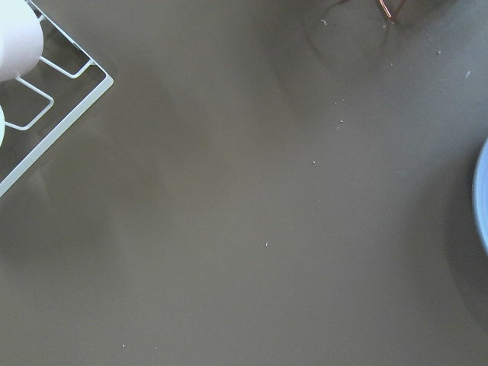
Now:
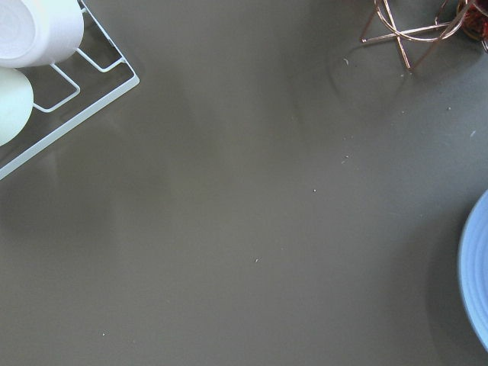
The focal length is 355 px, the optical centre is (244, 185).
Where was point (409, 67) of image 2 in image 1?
[390, 16]
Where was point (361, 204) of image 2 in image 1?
[364, 168]
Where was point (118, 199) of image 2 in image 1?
[114, 206]
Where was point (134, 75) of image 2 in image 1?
[107, 75]
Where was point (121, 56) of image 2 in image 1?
[90, 58]
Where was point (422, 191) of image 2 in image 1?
[425, 142]
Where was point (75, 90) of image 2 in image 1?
[49, 101]
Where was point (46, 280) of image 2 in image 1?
[56, 301]
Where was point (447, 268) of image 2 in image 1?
[464, 218]
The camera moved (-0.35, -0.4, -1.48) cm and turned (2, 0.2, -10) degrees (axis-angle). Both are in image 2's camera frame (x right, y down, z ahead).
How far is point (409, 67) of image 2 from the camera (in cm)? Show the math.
Same point in image 1: (390, 16)
Lens distortion: small
Without the rotation = (390, 16) rotated by (-2, -0.2, 10) degrees = (412, 58)
Parallax in y = 58 - 67 = -9 px, too small to triangulate
Depth by eye ≈ 37.8 cm
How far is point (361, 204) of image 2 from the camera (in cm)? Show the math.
Same point in image 1: (364, 168)
Lens distortion: small
Without the rotation = (364, 168) rotated by (-2, -0.2, 10) degrees = (363, 201)
Parallax in y = 201 - 204 = -3 px, too small to triangulate
Depth by eye ≈ 35.5 cm
